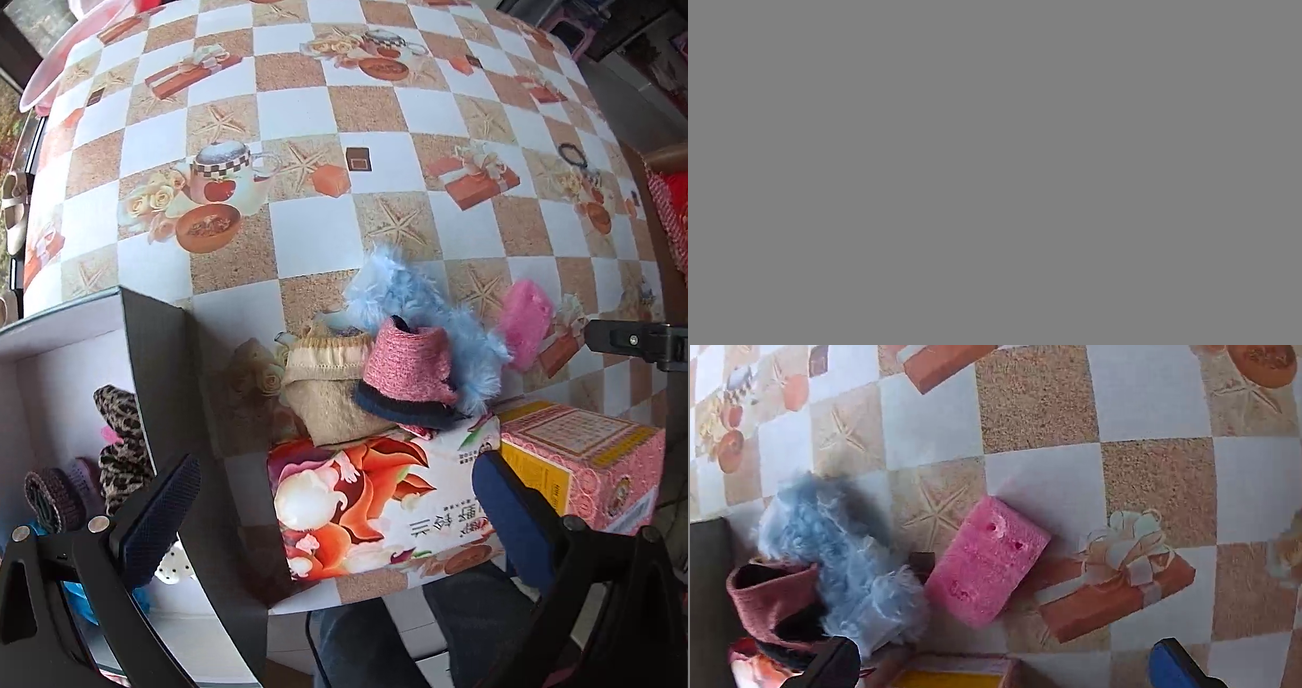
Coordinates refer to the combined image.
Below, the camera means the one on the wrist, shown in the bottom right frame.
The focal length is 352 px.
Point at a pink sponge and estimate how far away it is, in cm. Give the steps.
Position in the image: (988, 560)
Edge pixels: (950, 543), (1016, 587)
Span in the image = sqrt((1016 - 950)**2 + (587 - 543)**2) = 79 px
True span ~ 4.3 cm
Depth = focal length * true span / span in the image = 352 * 4.3 / 79 = 19.2 cm
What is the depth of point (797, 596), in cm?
17.7
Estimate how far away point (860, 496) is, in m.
0.222
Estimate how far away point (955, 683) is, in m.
0.191
